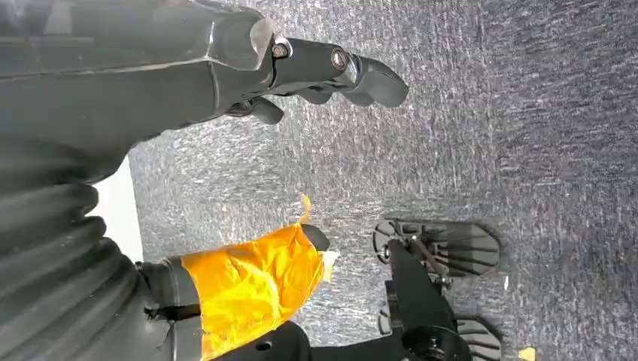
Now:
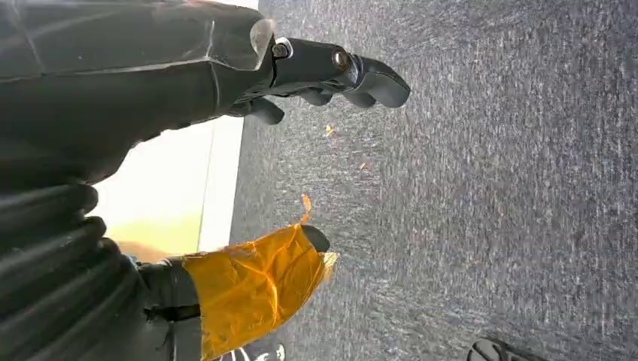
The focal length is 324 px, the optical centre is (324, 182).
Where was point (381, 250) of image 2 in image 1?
[289, 177]
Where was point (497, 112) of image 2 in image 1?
[360, 30]
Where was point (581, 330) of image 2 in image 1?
[443, 190]
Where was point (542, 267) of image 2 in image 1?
[412, 152]
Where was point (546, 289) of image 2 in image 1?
[418, 168]
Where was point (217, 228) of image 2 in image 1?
[119, 206]
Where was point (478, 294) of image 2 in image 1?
[372, 188]
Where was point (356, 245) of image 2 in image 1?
[266, 179]
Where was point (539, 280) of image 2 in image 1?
[412, 163]
